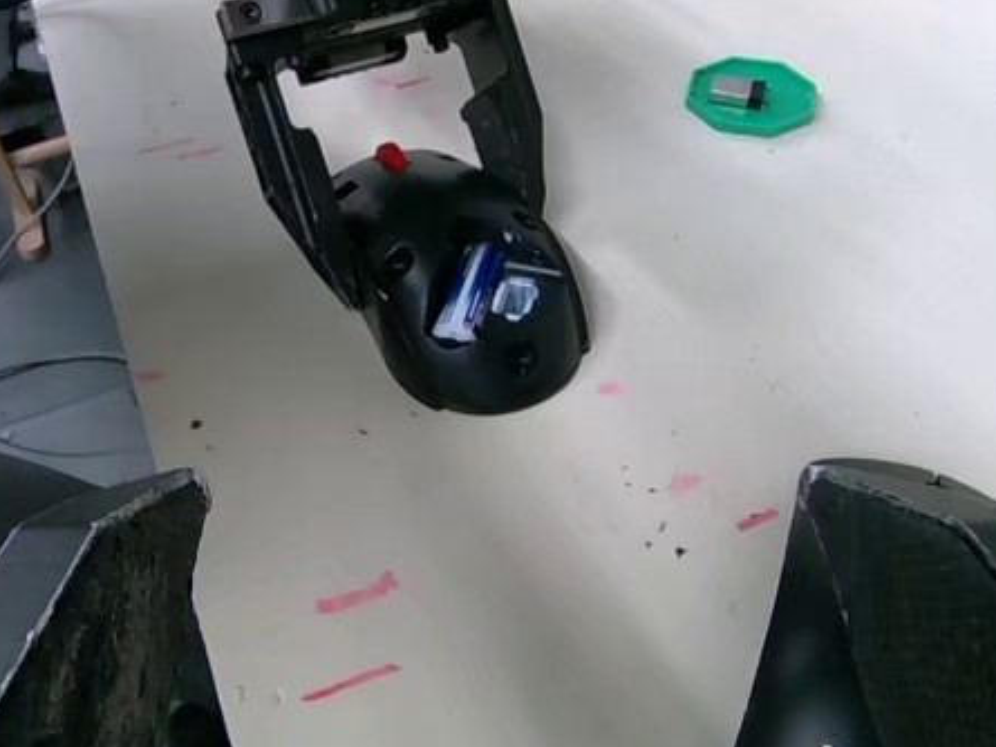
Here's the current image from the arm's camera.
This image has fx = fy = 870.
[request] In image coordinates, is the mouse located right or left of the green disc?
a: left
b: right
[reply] a: left
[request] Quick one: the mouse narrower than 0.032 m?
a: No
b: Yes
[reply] a: No
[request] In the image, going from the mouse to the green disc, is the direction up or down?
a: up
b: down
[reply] a: up
